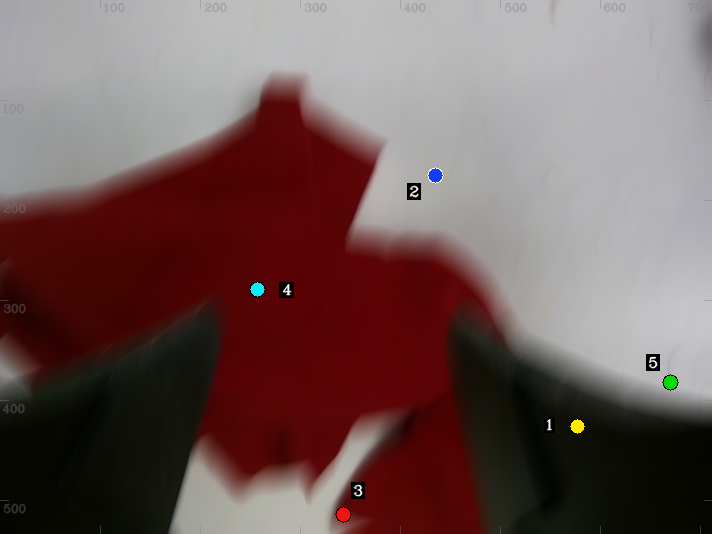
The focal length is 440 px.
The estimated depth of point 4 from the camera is 26.2cm.
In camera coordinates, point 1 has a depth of 6.5cm.
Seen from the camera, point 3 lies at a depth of 32.2cm.
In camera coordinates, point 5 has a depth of 42.8cm.
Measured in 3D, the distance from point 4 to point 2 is 16.1cm.
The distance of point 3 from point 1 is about 30.4cm.
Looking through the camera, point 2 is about 33.0cm away.
